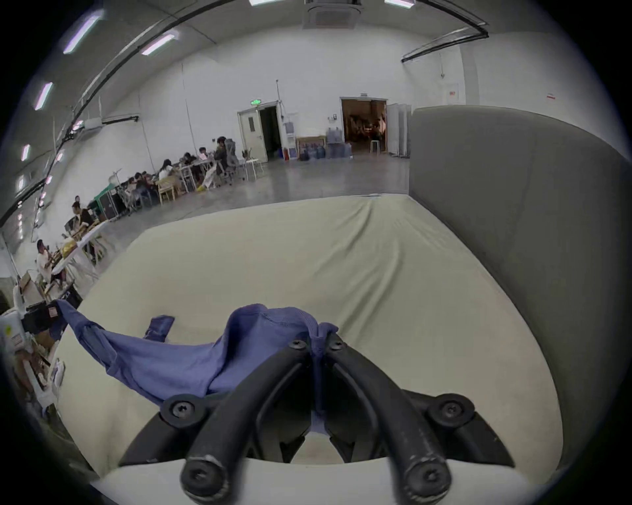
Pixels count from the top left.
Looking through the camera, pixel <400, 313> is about 0.4 m away.
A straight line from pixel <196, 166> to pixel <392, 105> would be 6.2 m long.
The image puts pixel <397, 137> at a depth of 4.9 m.
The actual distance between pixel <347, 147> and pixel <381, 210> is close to 5.3 m.
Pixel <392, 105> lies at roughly 4.4 m from the camera.
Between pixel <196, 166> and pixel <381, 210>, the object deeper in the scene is pixel <196, 166>.
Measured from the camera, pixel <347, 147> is 5.1 m away.
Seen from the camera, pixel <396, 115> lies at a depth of 4.5 m.
